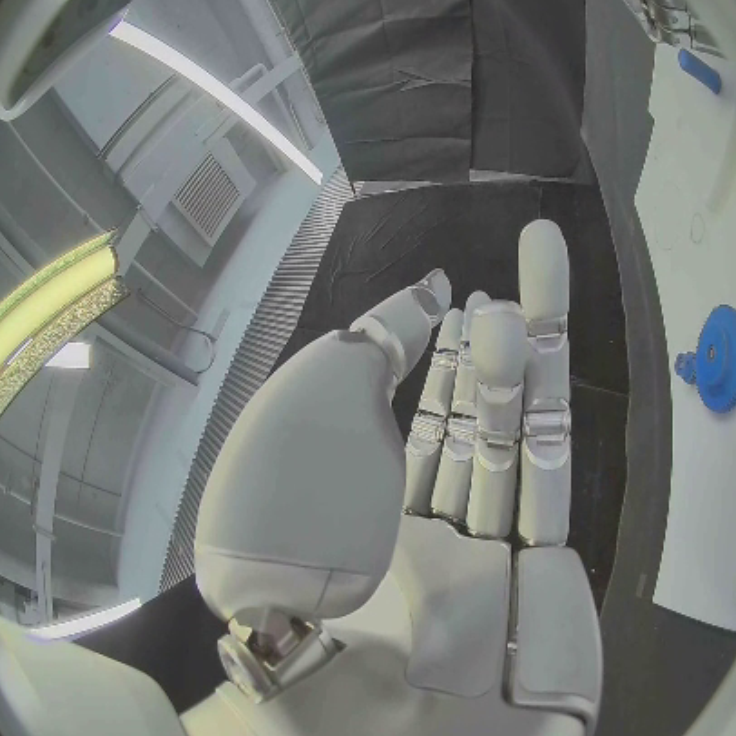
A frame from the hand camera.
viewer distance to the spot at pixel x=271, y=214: 1.99 meters.
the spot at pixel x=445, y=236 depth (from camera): 1.02 meters.
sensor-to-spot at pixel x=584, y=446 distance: 0.56 meters.
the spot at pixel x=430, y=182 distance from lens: 1.17 meters.
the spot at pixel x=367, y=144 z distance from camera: 1.12 meters.
